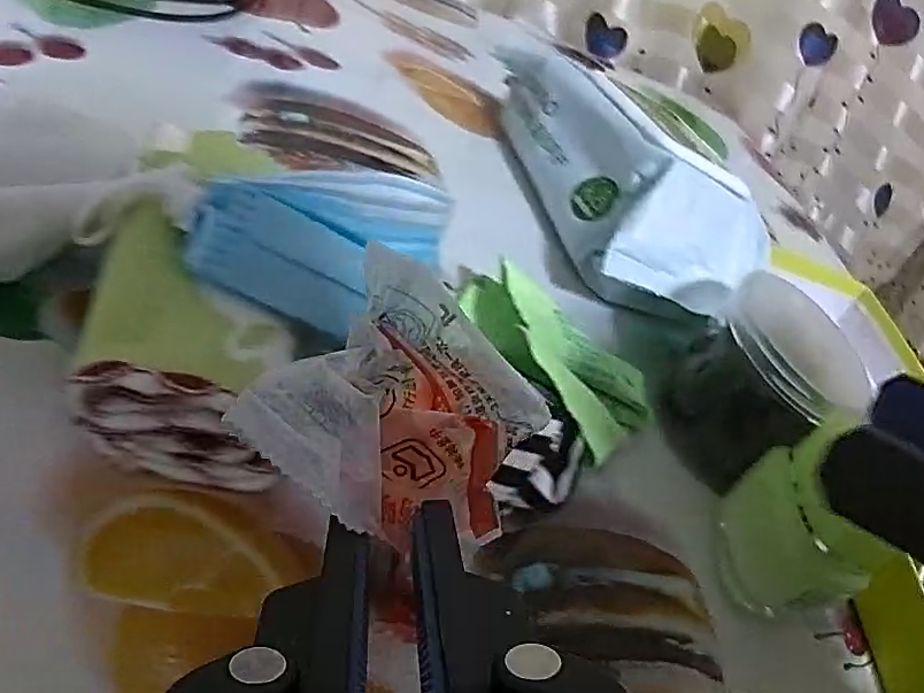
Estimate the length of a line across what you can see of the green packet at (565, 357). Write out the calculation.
Actual span: about 6.9 cm
Endpoints: (495, 278), (630, 431)
Span in pixels = sqrt((630 - 495)^2 + (431 - 278)^2) = 204 px
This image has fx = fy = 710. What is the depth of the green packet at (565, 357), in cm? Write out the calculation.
Distance = focal length * actual span / span in pixels = 710 * 6.9 / 204 = 24.0 cm
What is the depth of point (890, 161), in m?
0.713
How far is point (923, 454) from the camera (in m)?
0.105
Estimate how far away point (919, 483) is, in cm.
10.2
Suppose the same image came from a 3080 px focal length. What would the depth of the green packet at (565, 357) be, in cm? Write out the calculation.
Distance = focal length * actual span / span in pixels = 3080 * 6.9 / 204 = 104.2 cm
